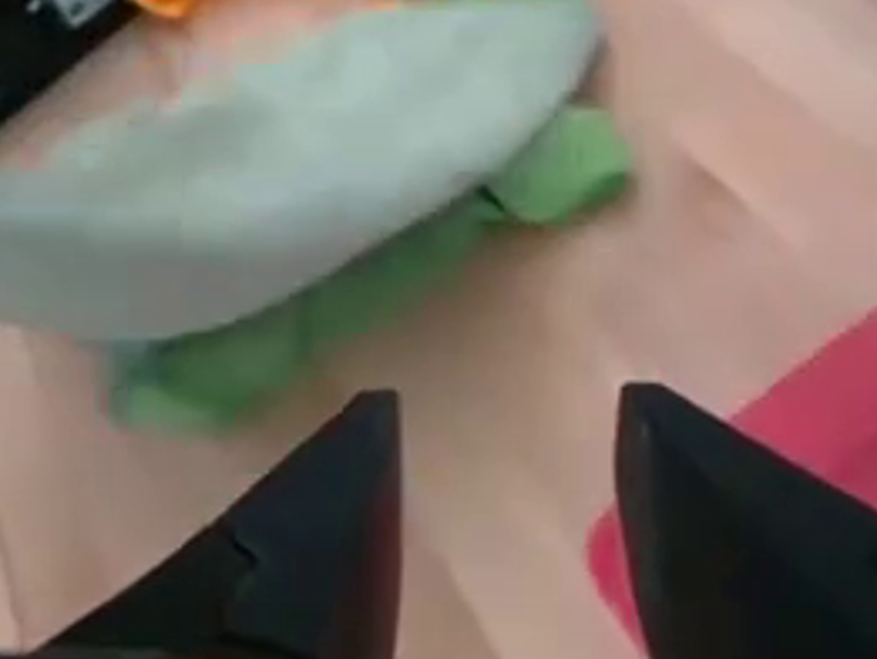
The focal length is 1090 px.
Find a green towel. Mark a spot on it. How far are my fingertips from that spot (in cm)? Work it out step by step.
Where the fingertips would meet: at (504, 431), depth ≈ 10.9 cm
Green towel: at (199, 378), depth ≈ 52.1 cm
Ahead = object depth − fingertip depth = 52.1 − 10.9 = 41.2 cm
Right of the fingertips ≈ -10.6 cm
Down from the fingertips ≈ 4.5 cm
Straight-line distance = √(ahead² + right² + down²) = √(41.2² + (-10.6)² + 4.5²) = 42.8 cm
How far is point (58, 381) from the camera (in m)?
0.578
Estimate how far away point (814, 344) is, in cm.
41.1
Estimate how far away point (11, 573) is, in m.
0.528
